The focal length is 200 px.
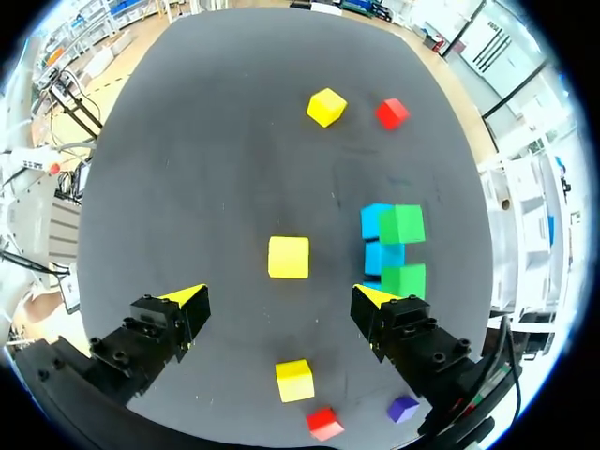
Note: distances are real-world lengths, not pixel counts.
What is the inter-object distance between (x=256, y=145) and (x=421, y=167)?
215 millimetres

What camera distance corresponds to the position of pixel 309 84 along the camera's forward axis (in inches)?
8.84

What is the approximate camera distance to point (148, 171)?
179 millimetres

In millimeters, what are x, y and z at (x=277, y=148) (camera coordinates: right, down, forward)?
(-11, -73, 198)

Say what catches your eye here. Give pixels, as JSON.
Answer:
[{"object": "purple cube", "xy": [404, 408]}]

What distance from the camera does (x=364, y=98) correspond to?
0.758 ft

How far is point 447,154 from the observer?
233 mm

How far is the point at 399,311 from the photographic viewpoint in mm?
65

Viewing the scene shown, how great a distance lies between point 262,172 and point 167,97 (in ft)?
0.625

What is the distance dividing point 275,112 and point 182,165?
121 millimetres

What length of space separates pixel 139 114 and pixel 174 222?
0.593 feet

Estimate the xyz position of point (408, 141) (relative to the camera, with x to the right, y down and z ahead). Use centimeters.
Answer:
(16.9, -10.8, 22.4)

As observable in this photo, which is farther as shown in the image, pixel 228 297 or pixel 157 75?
pixel 157 75

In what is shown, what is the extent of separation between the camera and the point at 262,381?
14.8 cm

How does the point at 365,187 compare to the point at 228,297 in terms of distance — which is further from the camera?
the point at 365,187

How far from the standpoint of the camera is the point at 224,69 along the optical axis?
8.58 inches

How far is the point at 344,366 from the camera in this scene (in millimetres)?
158

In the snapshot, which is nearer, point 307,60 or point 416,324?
point 416,324
